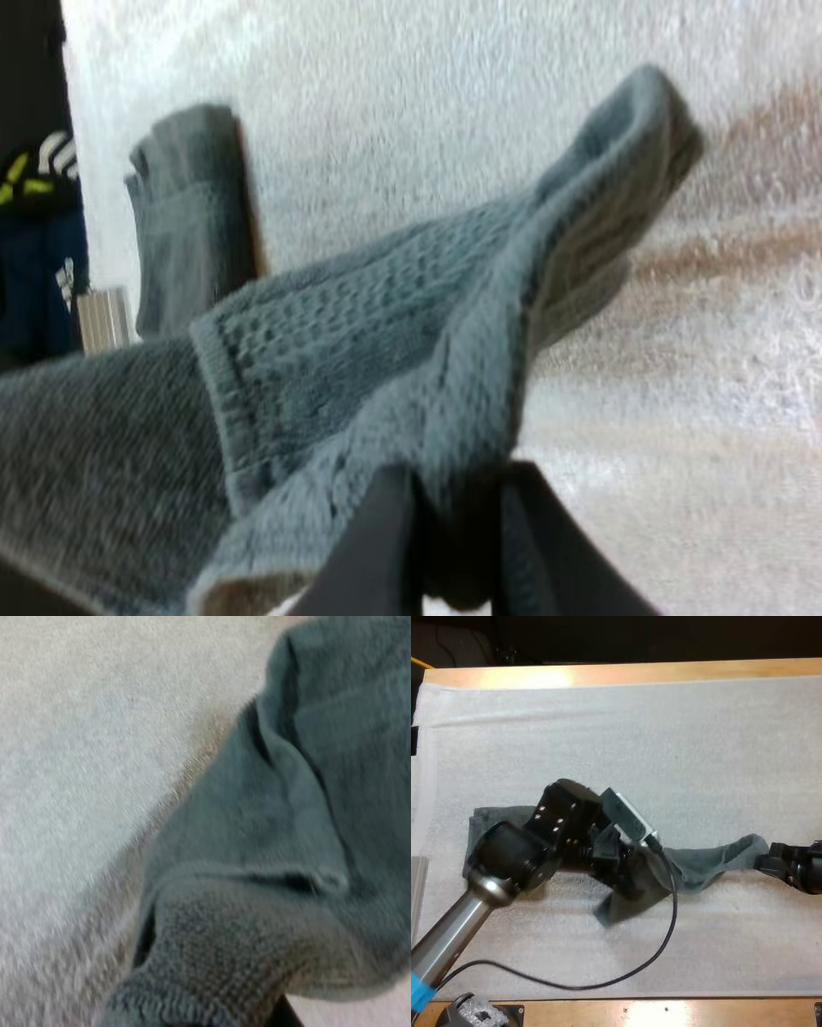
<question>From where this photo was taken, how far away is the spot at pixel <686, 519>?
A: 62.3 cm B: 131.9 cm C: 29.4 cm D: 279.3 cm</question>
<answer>C</answer>
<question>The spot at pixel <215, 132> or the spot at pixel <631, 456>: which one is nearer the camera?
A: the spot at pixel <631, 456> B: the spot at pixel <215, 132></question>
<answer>A</answer>
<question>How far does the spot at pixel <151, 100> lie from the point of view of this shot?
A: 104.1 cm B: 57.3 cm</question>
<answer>B</answer>
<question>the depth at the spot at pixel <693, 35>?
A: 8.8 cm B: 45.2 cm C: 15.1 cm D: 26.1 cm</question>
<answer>D</answer>
